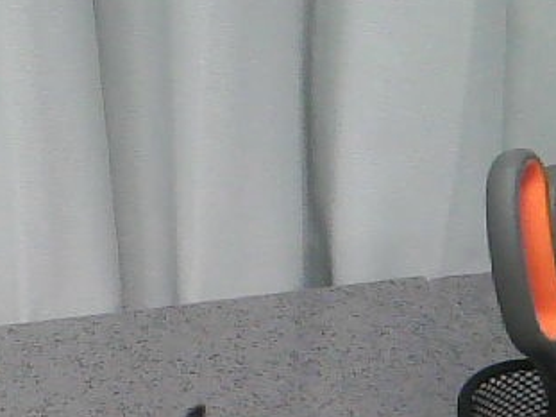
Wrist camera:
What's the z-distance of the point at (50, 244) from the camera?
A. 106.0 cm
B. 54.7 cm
B.
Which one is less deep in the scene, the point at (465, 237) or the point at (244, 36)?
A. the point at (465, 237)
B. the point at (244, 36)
B.
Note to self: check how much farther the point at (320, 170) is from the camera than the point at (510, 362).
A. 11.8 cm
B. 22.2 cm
B.
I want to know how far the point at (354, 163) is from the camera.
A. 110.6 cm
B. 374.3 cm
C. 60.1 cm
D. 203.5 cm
C.
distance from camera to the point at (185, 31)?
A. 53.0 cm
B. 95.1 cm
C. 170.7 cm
A.
